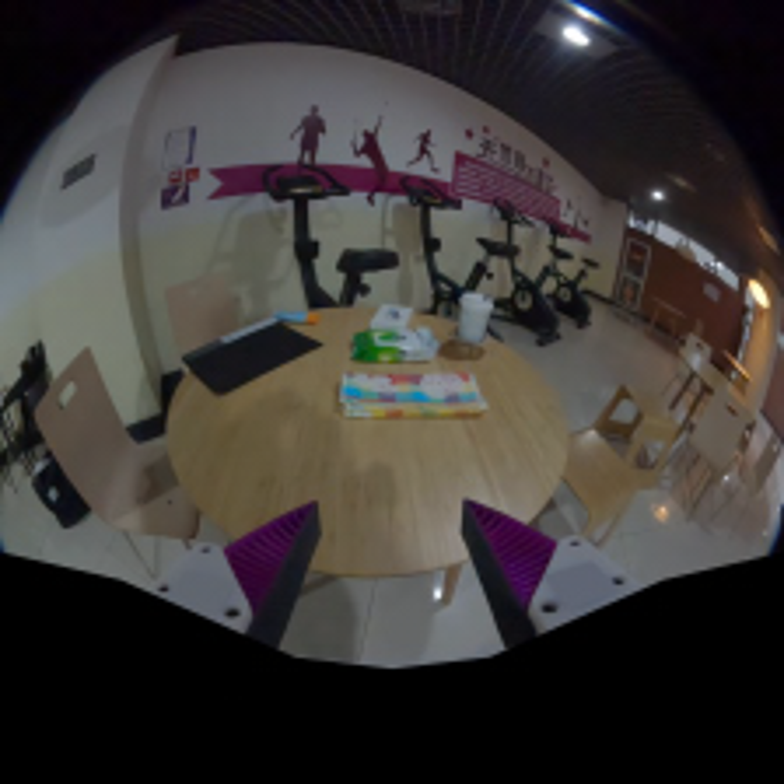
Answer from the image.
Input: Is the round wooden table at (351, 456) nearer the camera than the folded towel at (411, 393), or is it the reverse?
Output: The round wooden table
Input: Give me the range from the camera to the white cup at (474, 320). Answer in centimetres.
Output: 76.4 cm
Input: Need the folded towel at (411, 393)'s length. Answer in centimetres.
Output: 28.5 cm
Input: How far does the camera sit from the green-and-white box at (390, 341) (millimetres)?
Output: 745 mm
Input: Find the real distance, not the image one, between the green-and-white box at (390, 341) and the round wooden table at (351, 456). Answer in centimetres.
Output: 35.7 cm
